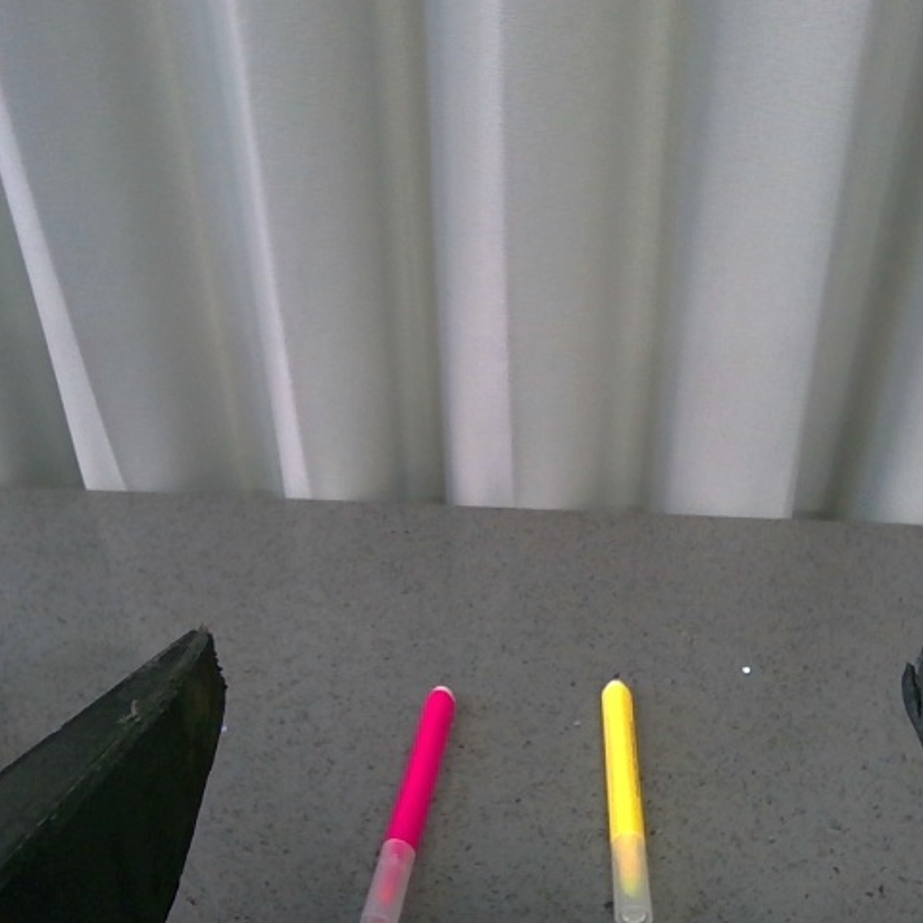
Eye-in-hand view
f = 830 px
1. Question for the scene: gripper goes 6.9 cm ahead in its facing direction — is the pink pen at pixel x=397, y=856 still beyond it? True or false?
True.
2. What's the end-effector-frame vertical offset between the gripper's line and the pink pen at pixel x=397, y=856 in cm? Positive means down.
25.3
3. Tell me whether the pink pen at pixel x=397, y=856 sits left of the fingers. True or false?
True.
